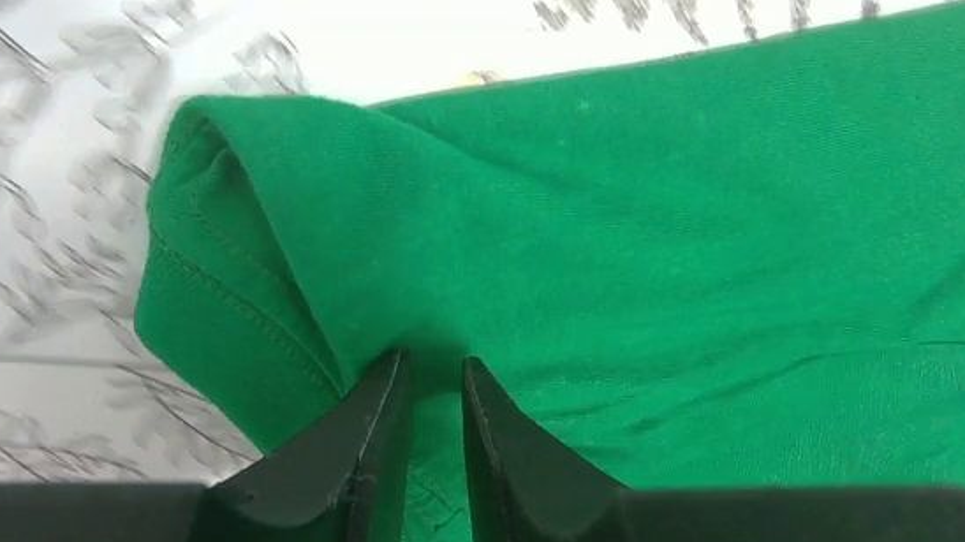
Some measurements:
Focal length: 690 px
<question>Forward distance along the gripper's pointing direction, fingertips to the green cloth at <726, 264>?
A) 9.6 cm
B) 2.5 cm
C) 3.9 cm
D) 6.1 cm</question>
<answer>B) 2.5 cm</answer>
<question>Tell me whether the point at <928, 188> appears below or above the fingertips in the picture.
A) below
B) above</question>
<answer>B) above</answer>
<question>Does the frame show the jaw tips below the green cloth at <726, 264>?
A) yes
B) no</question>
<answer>A) yes</answer>
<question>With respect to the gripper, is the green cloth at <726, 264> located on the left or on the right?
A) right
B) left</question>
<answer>A) right</answer>
